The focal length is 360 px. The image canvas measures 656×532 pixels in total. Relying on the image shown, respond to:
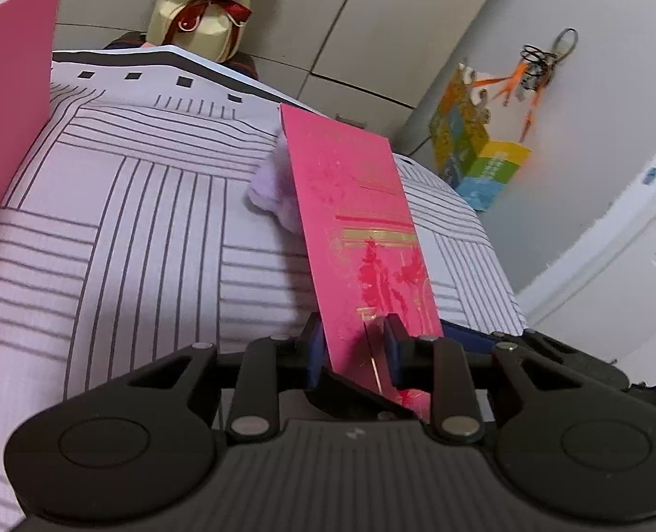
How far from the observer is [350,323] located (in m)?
0.16

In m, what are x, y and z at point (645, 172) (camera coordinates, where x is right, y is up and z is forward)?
(0.495, 0.136, 0.380)

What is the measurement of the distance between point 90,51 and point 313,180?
13.38 inches

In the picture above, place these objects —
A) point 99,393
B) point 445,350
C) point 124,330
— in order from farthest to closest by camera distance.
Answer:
point 124,330 → point 445,350 → point 99,393

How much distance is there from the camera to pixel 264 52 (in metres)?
0.76

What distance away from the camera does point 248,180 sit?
23.6 cm

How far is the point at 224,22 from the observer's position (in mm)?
512

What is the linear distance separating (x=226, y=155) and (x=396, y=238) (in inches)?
5.52

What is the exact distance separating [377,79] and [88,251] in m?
0.92

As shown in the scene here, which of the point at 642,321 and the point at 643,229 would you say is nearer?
the point at 643,229

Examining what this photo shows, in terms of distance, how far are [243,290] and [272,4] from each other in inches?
30.63

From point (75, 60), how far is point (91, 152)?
190 millimetres

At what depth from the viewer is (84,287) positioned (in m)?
0.15

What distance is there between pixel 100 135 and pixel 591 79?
741 millimetres

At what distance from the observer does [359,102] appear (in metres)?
0.93

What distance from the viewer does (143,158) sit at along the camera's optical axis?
21.0 cm

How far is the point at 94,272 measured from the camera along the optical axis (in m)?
0.15

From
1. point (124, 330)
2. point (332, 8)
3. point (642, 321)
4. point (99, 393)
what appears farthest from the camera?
point (642, 321)

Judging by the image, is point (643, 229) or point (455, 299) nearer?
point (455, 299)

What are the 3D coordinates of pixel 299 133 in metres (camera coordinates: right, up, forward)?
(-0.015, 0.068, 0.176)

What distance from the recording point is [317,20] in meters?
0.71

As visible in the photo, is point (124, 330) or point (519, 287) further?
point (519, 287)

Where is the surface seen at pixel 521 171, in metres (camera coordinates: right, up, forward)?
(0.382, 0.185, 0.618)
